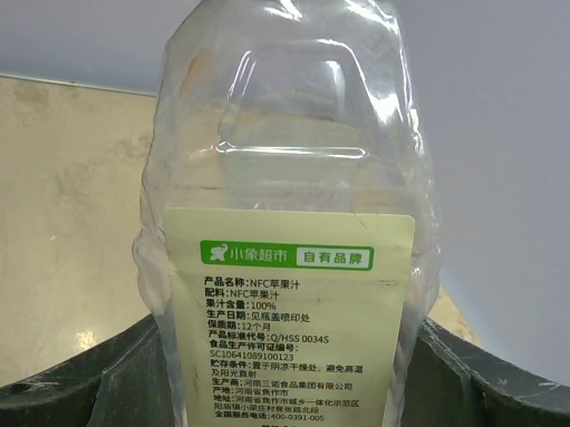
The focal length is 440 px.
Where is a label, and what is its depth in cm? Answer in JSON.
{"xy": [288, 298], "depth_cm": 9.3}
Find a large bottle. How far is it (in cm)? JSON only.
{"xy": [290, 154], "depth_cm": 9.3}
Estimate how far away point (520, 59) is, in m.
0.638
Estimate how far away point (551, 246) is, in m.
0.620
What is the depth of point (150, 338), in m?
0.106
